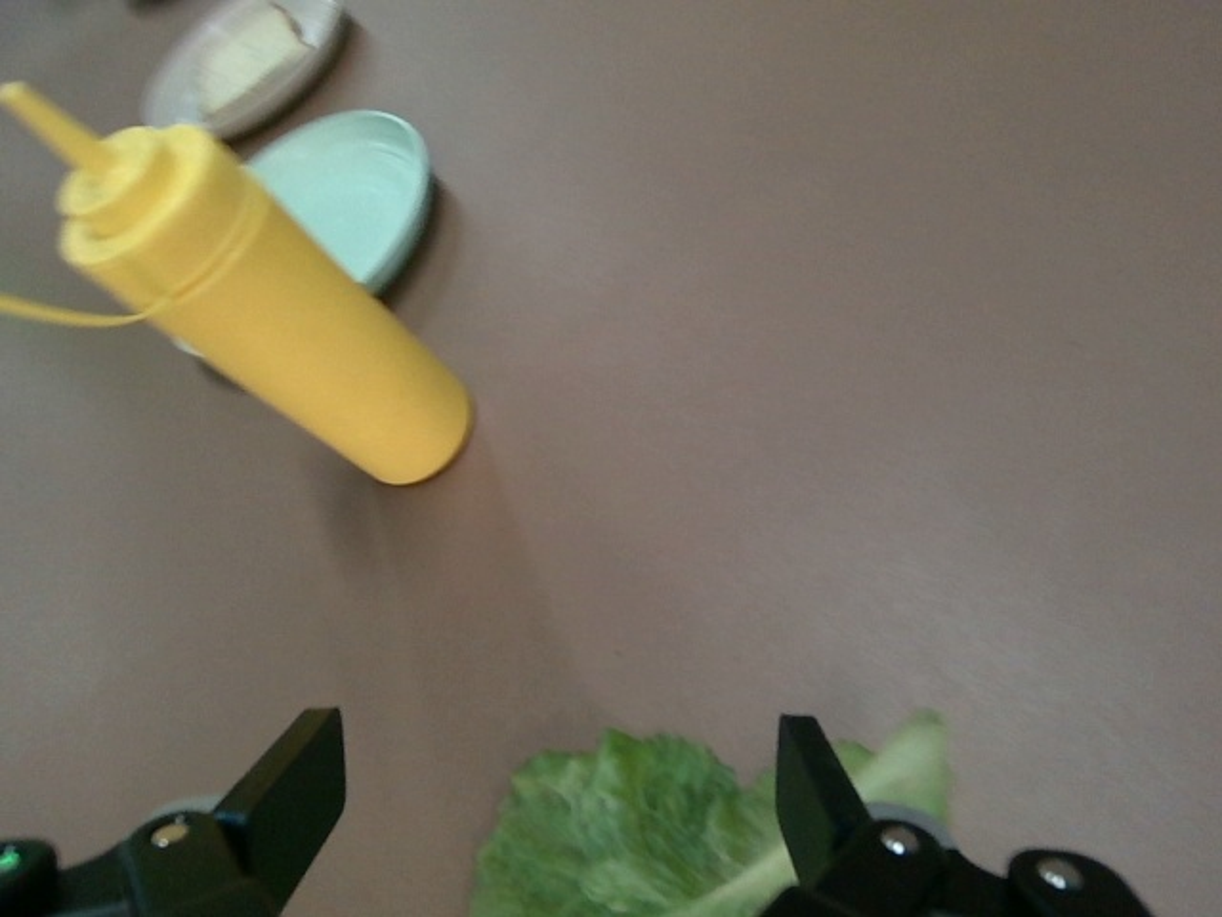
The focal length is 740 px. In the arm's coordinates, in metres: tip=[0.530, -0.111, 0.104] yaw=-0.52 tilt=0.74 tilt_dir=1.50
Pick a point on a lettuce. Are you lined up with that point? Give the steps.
Lettuce: at (634, 826)
Where the gripper would land, going straight down: (691, 783)
Offset right in the picture ≈ -0.017 m
Offset up in the picture ≈ -0.012 m
Picture right, in the arm's axes = (cos(yaw), sin(yaw)) = (cos(-0.52), sin(-0.52)) = (0.868, -0.497)
Picture up, in the arm's axes = (-sin(yaw), cos(yaw)) = (0.497, 0.868)
Move = offset right × picture right + offset up × picture up = -0.017 × (0.868, -0.497) + (-0.012) × (0.497, 0.868) = (-0.021, -0.002) m
New position = tip + move = (0.530, -0.111) + (-0.021, -0.002) = (0.509, -0.113) m
Distance to move = √((-0.021)² + (-0.002)²) = 0.021 m
Lined up (within 0.02 m)? 0.021 ≥ 0.02, so no
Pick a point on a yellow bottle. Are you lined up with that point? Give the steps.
Yellow bottle: at (172, 224)
Where the gripper would land, going straight down: (691, 783)
Offset right in the picture ≈ -0.108 m
Offset up in the picture ≈ 0.146 m
Picture right, in the arm's axes = (cos(yaw), sin(yaw)) = (cos(-0.52), sin(-0.52)) = (0.868, -0.497)
Picture up, in the arm's axes = (-sin(yaw), cos(yaw)) = (0.497, 0.868)
Move = offset right × picture right + offset up × picture up = -0.108 × (0.868, -0.497) + 0.146 × (0.497, 0.868) = (-0.021, 0.180) m
New position = tip + move = (0.530, -0.111) + (-0.021, 0.180) = (0.509, 0.069) m
Distance to move = √((-0.021)² + 0.180²) = 0.181 m
Lined up (within 0.02 m)? 0.181 ≥ 0.02, so no
